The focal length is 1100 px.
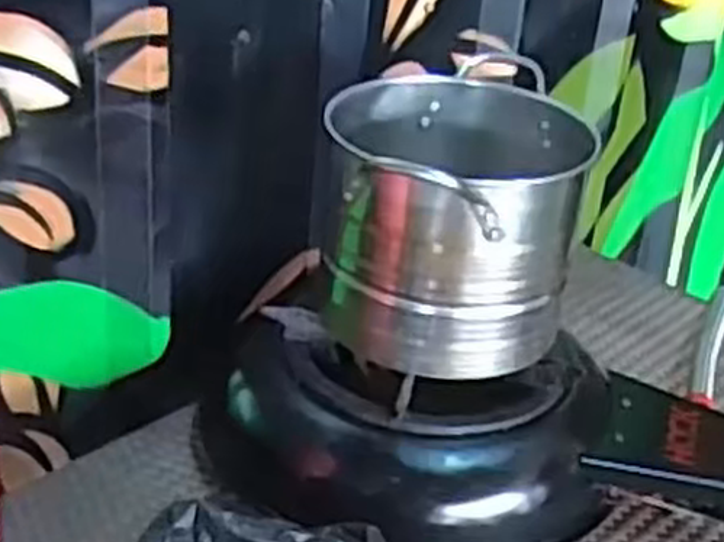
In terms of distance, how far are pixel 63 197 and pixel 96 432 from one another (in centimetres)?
22.7

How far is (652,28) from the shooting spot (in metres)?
1.545

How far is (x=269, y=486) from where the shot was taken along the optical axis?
0.919 metres

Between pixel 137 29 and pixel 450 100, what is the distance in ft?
0.870

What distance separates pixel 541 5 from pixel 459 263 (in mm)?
524

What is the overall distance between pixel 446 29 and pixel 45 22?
0.491m

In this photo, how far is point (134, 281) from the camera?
3.148ft

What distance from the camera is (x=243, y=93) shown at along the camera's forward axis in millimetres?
1008

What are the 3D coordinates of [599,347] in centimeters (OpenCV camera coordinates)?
(25.8, 8.3, 119.1)

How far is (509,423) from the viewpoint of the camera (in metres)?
0.867

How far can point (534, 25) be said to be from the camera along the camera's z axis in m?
1.275

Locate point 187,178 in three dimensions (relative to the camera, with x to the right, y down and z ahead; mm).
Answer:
(-152, -80, 969)

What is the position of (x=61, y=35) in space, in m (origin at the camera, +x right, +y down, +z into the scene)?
(-0.227, -0.178, 0.845)

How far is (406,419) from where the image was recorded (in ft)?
2.807

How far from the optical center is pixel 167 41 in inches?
35.05

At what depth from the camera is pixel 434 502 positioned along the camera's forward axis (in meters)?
0.915

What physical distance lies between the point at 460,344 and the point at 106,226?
313 millimetres

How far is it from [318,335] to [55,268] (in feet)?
0.740
